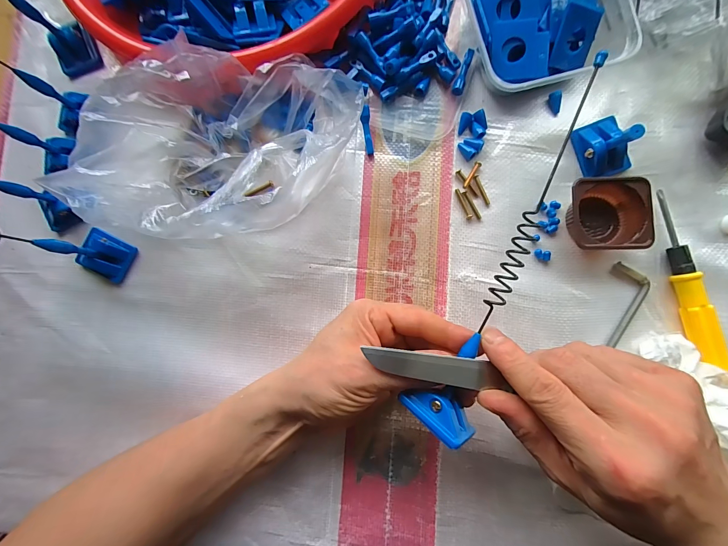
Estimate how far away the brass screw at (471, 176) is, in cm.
26.4
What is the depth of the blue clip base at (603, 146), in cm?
24.6
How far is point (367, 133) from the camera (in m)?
0.27
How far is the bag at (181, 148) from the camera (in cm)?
24.5
